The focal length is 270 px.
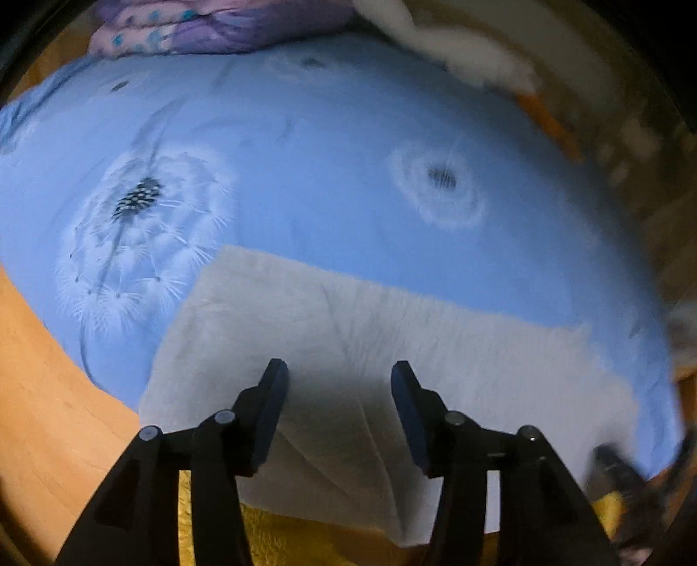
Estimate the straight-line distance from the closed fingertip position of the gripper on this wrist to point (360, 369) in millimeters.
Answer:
34

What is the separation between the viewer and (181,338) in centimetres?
13.9

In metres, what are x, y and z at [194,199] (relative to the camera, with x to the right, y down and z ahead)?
(-0.117, -0.079, 0.184)

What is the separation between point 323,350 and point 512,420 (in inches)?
6.66

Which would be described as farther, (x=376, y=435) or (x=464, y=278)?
(x=464, y=278)

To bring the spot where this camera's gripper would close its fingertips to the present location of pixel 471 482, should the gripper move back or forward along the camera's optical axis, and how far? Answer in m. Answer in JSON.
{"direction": "back", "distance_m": 0.081}

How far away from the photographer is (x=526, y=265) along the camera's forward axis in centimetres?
25.3

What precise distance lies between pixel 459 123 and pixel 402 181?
0.833 ft

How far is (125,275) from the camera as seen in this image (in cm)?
14.3

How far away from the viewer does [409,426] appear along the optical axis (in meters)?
0.09

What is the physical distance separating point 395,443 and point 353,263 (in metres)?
0.13

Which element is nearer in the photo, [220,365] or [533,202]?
[220,365]

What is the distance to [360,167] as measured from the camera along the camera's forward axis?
24.3 cm

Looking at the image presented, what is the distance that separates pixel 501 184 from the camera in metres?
0.31

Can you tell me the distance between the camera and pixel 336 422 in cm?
14.4

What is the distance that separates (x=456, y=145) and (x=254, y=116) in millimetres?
278

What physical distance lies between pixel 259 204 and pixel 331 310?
0.344 ft

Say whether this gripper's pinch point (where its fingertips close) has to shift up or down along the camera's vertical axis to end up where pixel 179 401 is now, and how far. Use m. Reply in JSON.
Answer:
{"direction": "down", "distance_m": 0.025}

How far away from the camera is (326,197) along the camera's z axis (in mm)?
219

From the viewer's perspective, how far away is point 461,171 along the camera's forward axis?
0.29 meters

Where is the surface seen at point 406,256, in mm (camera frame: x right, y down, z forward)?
(56, -33, 214)

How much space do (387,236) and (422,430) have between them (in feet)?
0.56

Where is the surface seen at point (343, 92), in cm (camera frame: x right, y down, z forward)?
(0.6, -29.6, 30.4)

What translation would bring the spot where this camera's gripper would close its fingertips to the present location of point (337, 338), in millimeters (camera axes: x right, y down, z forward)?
(0, -9, 33)

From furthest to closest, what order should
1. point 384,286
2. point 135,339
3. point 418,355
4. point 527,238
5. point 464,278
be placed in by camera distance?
point 527,238, point 464,278, point 384,286, point 418,355, point 135,339

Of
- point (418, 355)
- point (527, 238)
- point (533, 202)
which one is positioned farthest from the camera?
point (533, 202)
